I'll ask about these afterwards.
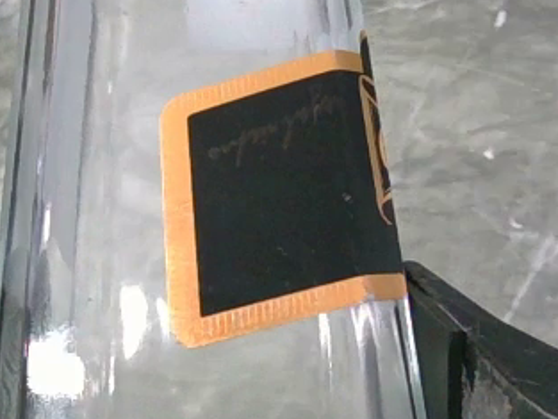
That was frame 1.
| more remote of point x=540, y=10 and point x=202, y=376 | point x=540, y=10 |
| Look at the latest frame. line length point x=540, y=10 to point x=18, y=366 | 336 millimeters |
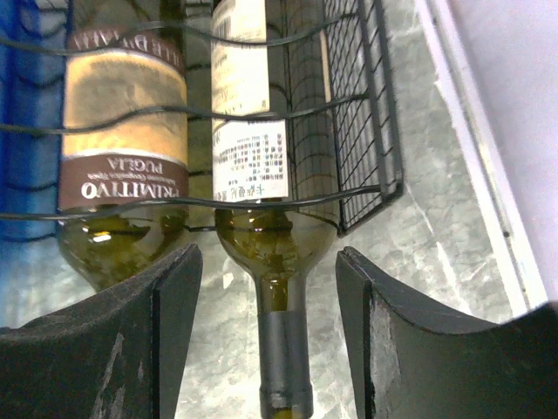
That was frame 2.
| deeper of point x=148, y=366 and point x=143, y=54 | point x=143, y=54 |
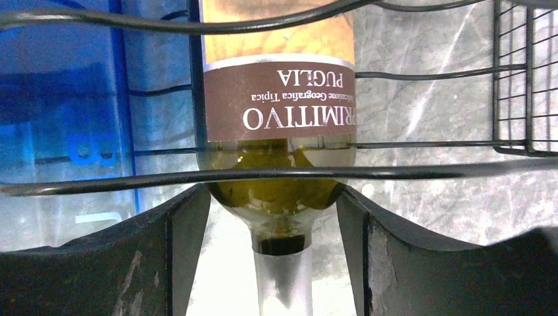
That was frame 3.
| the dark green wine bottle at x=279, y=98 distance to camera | 103 millimeters |
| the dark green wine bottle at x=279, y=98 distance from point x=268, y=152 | 20 millimeters |
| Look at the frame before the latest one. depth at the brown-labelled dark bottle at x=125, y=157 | 199 millimeters |
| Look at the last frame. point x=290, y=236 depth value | 124 millimeters |
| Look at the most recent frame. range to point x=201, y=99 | 115 millimeters |
